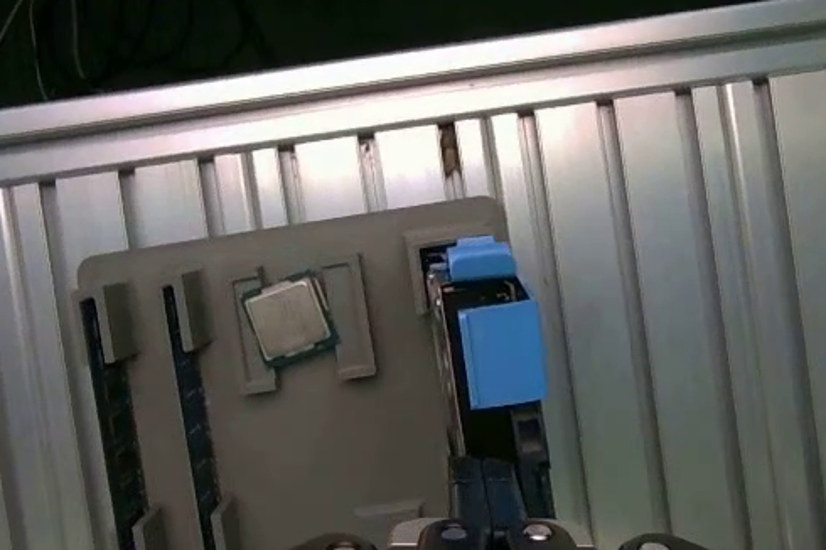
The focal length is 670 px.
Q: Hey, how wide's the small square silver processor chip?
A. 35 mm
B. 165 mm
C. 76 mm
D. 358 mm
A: A
